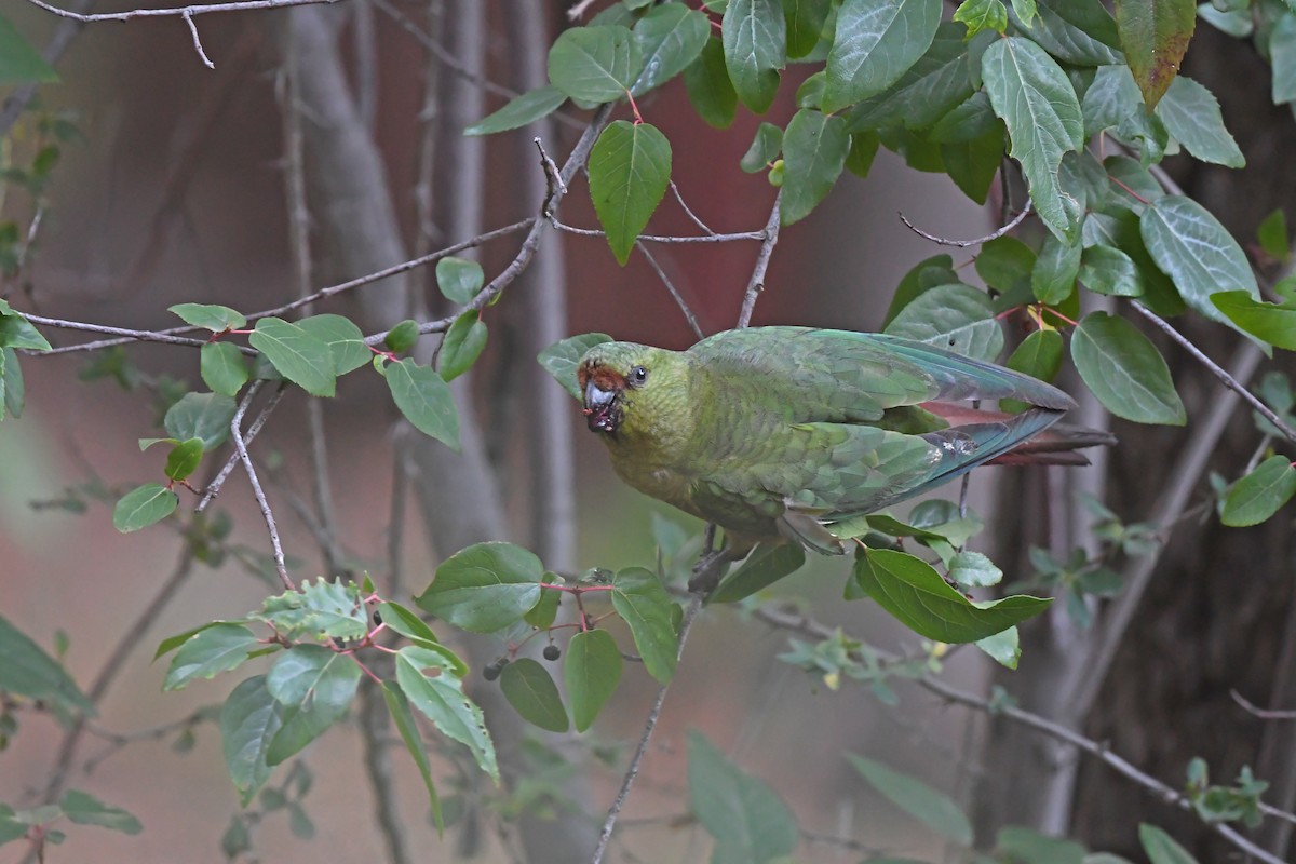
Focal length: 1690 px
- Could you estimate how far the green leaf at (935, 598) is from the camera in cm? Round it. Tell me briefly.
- Somewhere near 89 cm.
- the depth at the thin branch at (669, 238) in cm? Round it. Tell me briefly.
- Maybe 103 cm.
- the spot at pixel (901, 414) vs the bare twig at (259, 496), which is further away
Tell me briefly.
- The spot at pixel (901, 414) is the more distant one.
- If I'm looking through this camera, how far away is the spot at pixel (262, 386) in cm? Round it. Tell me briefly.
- It's about 98 cm away.
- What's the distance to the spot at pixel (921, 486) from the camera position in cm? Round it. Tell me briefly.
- Somewhere near 107 cm.
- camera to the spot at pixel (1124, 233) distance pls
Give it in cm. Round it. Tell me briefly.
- Depth: 102 cm.
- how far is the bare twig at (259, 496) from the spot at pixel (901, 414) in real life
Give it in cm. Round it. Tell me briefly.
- Around 43 cm, point to point.
